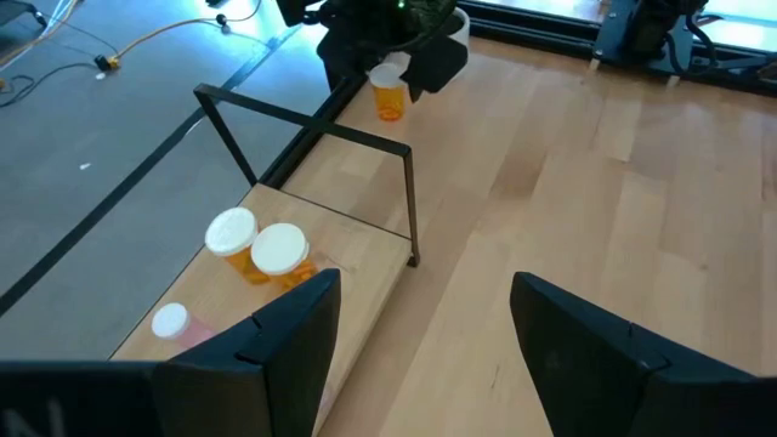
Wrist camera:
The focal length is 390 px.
**Question:** Distance from the jaw tips to the white cap @ <282, 248> along the approach axis (centimetres)?
**Answer:** 19.7

**Question:** lateral delta fingertips to the white cap @ <282, 248>
(in centimetres)
**Answer:** left by 10.0

